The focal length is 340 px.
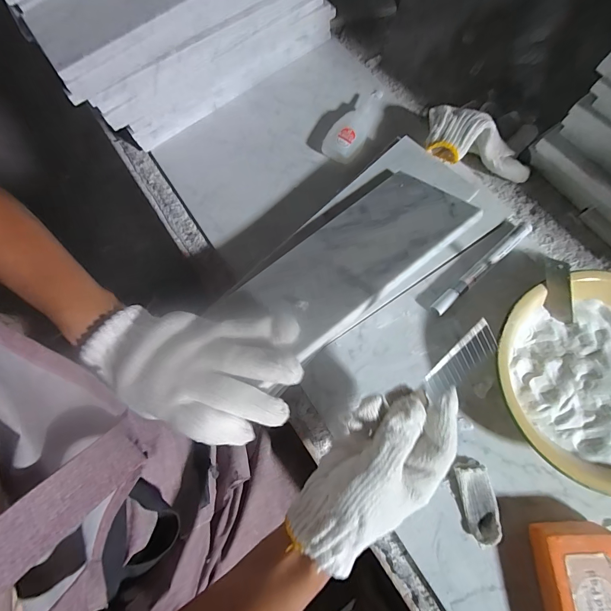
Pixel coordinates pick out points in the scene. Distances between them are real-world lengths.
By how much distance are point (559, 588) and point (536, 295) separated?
0.240 metres

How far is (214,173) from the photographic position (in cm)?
42.9

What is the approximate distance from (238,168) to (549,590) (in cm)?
51.8

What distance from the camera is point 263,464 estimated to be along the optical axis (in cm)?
40.9

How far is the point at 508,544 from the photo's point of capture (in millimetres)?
302

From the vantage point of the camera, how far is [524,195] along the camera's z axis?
413mm

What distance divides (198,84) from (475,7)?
1.371 feet

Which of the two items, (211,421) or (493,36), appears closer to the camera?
(211,421)

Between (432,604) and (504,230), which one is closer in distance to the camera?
(432,604)

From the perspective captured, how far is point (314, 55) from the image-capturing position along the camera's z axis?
0.477 metres

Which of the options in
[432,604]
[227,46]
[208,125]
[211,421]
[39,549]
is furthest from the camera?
[208,125]

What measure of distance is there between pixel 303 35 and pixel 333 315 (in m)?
0.411

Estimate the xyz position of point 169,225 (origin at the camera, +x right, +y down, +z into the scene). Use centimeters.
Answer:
(-17.3, -10.2, 43.0)

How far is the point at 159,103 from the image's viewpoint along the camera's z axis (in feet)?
1.345

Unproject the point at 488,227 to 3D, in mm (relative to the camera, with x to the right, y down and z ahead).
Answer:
(209, -90, 385)

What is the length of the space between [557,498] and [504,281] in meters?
0.213

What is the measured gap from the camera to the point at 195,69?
40.0 cm

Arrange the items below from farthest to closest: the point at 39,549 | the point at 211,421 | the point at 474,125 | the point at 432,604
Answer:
1. the point at 474,125
2. the point at 432,604
3. the point at 211,421
4. the point at 39,549

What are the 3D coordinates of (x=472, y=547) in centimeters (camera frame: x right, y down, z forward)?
(14.9, 21.7, 30.2)

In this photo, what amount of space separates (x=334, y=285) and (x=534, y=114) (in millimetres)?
402

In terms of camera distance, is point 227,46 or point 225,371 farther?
point 227,46

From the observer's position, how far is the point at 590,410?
309 millimetres

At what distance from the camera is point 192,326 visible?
27.9 centimetres
